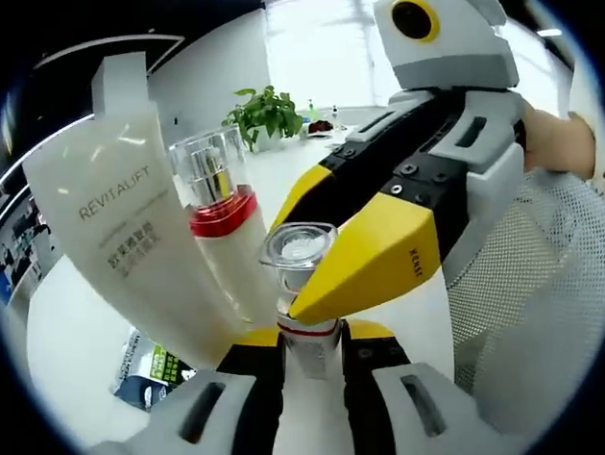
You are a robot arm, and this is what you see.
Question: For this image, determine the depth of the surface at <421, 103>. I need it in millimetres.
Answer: about 80 millimetres

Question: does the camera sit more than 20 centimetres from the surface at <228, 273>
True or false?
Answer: false

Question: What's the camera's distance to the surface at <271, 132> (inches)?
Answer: about 32.3 inches

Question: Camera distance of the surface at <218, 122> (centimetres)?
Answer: about 241.9 centimetres

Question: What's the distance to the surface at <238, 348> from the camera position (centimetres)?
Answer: about 7.8 centimetres

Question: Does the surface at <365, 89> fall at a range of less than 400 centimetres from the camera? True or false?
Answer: true

